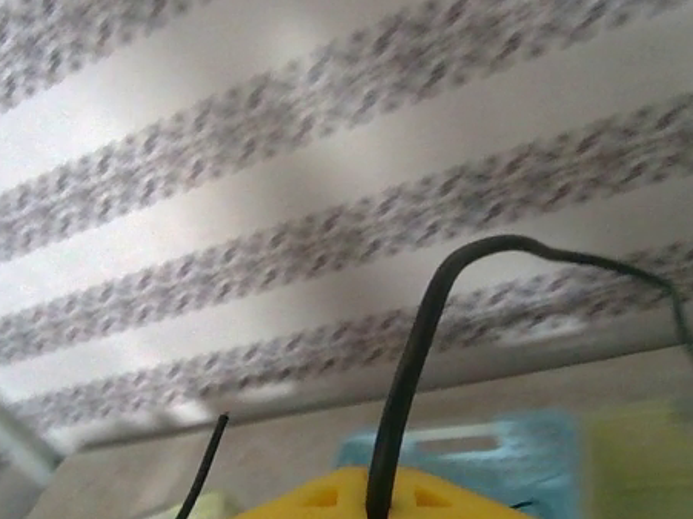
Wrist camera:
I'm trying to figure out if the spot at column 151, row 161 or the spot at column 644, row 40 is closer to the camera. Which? the spot at column 644, row 40
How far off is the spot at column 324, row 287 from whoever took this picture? 623 mm
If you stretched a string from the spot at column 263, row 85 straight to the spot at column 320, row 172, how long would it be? 89 mm
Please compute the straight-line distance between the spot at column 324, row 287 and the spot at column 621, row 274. 285 mm
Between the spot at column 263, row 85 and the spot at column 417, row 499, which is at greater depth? the spot at column 263, row 85
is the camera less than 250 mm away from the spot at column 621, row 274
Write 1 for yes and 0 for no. 0
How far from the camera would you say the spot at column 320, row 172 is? 543 mm
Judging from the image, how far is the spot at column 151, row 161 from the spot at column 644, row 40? 426 mm
